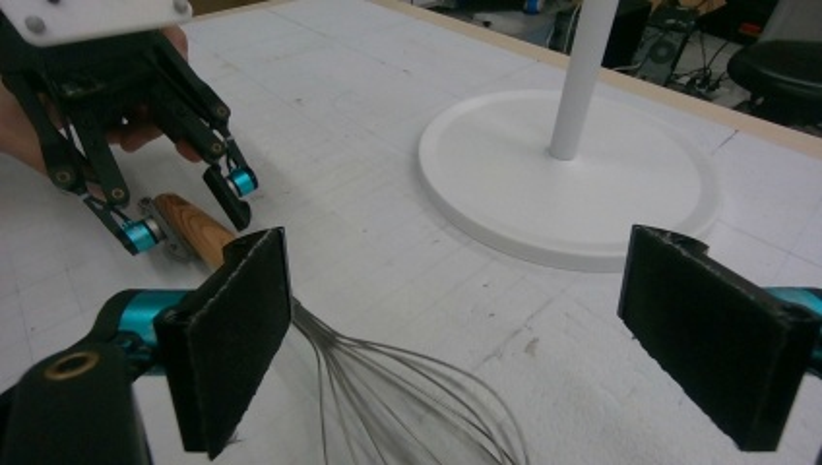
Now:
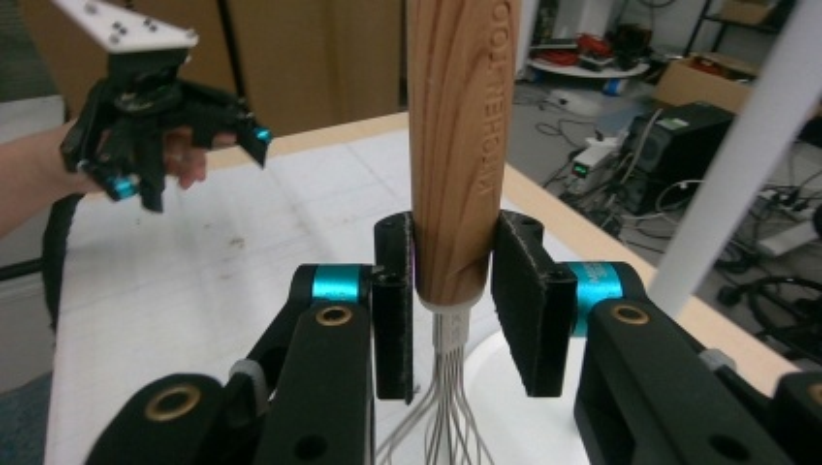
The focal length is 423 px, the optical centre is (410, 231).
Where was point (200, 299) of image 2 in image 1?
hidden
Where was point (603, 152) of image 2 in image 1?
hidden
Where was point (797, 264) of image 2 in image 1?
hidden
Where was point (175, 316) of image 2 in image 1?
hidden
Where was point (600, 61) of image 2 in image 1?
out of view
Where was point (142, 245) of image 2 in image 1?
hidden
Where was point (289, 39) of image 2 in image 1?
out of view
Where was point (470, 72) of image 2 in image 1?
out of view
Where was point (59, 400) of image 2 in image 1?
out of view
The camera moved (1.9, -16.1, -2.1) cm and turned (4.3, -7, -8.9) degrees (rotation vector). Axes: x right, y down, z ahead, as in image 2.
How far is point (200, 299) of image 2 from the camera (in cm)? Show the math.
Match in image 1: hidden, so can't triangulate
Depth ≈ 41.5 cm
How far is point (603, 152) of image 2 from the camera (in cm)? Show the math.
Match in image 1: hidden, so can't triangulate
Depth ≈ 174.5 cm
